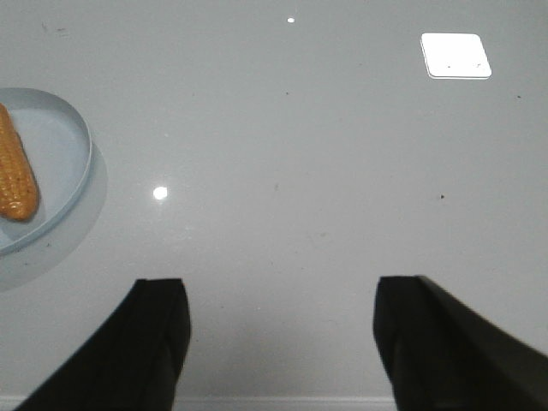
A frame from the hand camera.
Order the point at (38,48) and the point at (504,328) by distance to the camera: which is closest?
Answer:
Should be the point at (504,328).
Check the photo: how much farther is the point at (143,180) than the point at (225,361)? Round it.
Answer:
My estimate is 0.08 metres.
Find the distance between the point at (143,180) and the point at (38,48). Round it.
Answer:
They're about 0.23 metres apart.
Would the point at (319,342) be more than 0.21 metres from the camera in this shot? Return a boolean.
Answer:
True
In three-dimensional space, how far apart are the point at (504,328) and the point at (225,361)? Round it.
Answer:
That's roughly 0.21 metres.
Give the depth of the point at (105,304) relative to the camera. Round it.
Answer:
Maybe 0.33 metres.
